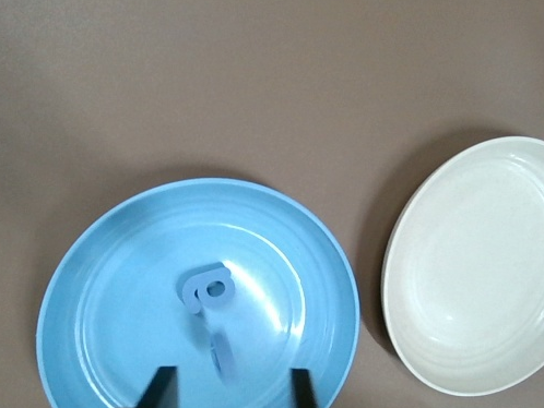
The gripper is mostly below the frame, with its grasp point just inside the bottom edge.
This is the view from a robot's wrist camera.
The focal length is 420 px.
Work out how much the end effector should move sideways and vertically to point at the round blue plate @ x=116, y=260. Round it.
left 7 cm, up 4 cm
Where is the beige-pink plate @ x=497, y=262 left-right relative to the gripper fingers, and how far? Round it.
right 20 cm
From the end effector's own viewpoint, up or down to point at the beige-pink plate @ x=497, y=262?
up
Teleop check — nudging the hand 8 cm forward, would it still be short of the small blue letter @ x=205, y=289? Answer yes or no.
yes
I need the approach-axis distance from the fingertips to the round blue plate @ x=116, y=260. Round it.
about 9 cm
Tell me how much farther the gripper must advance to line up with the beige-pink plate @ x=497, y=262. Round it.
about 17 cm
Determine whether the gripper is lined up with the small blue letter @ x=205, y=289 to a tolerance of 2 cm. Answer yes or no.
no
